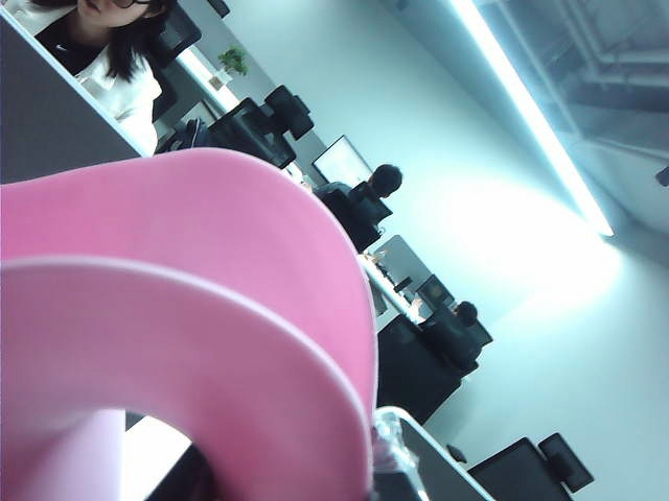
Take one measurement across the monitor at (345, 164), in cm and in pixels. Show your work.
True span: about 32.0 cm
Opposite edges: (327, 180), (359, 153)
Apparent span = sqrt((359 - 327)^2 + (180 - 153)^2) = 42 px
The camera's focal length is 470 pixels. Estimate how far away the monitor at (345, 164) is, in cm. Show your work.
Distance from the camera = focal length * true span / apparent span = 470 * 32.0 / 42 = 358.1 cm
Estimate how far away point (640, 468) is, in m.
2.71
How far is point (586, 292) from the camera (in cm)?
373.1
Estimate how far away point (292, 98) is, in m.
2.66
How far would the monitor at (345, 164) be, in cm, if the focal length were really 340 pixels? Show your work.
Distance from the camera = focal length * true span / apparent span = 340 * 32.0 / 42 = 259.0 cm
